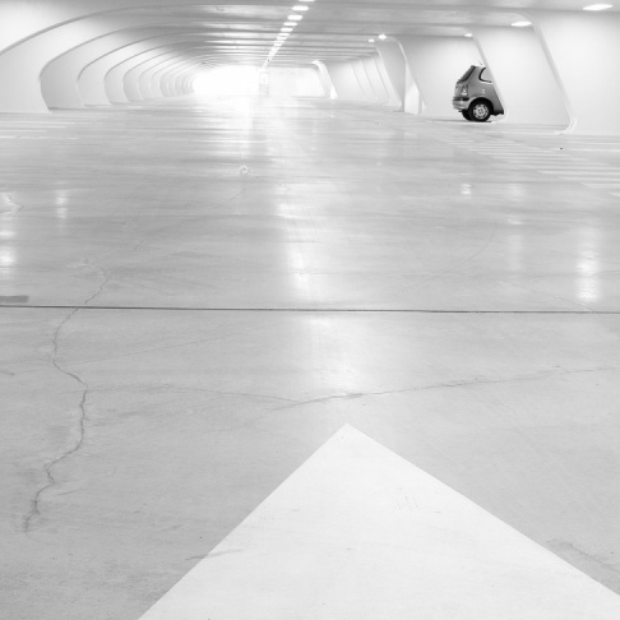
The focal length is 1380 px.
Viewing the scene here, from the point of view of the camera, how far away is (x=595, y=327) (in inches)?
329

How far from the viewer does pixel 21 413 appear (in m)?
6.04

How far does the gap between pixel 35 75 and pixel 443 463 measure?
1710 inches

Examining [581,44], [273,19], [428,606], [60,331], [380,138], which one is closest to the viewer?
[428,606]

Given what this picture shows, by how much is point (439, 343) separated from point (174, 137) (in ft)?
82.3

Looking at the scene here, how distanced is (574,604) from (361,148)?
24757mm

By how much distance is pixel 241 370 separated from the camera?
6.99 m

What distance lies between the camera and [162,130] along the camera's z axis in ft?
117

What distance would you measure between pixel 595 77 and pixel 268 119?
12.6 meters

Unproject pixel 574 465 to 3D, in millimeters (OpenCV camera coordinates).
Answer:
(1033, 604, 5396)

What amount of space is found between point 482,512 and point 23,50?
43.4m

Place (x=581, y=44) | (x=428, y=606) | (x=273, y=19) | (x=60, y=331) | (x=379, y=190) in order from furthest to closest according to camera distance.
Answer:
1. (x=273, y=19)
2. (x=581, y=44)
3. (x=379, y=190)
4. (x=60, y=331)
5. (x=428, y=606)

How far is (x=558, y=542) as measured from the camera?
14.8 ft

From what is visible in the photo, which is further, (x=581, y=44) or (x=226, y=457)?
(x=581, y=44)

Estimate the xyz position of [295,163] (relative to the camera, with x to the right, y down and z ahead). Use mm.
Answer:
(-248, -2469, 23249)

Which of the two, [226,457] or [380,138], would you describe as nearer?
[226,457]

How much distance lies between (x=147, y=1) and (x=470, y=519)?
37271mm

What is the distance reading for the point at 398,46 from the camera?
6181cm

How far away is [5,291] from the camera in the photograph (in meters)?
9.26

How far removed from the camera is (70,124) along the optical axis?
124 ft

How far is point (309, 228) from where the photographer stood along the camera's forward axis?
44.0ft

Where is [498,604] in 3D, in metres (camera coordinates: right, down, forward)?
(0.54, 0.84, 4.00)

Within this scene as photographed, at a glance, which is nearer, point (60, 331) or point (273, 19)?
point (60, 331)
